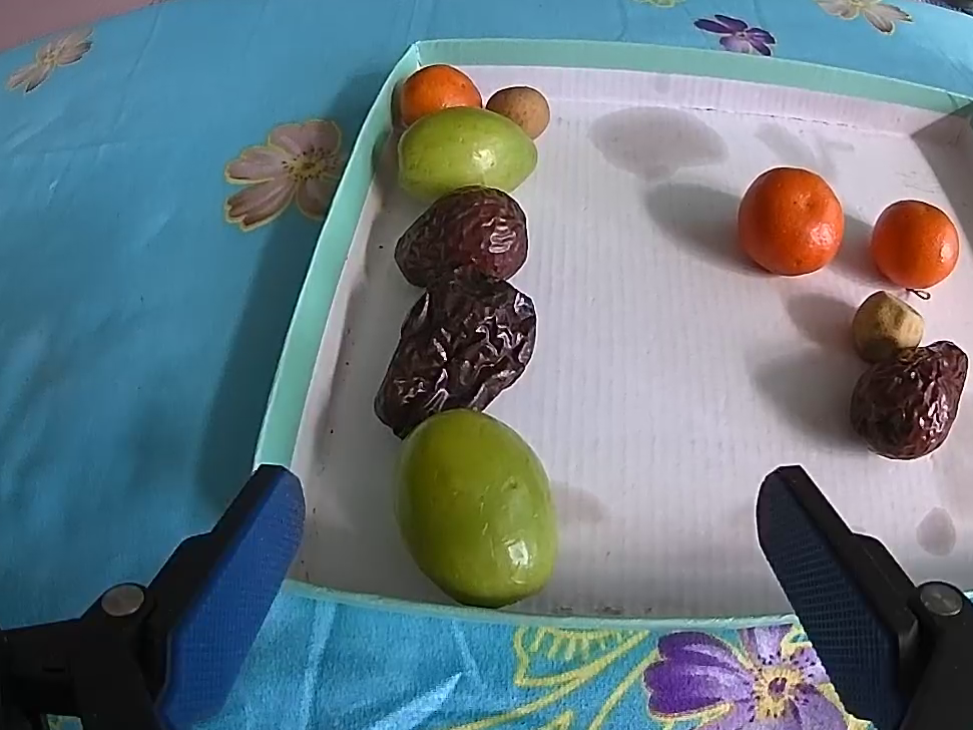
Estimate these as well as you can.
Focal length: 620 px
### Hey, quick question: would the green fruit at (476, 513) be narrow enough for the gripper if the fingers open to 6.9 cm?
yes

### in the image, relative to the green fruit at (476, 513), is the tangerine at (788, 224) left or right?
right

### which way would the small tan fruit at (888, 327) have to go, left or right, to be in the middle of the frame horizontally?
left

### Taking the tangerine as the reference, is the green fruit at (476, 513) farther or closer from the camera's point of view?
closer

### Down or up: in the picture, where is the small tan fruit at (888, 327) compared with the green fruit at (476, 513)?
up

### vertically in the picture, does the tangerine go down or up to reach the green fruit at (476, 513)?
down

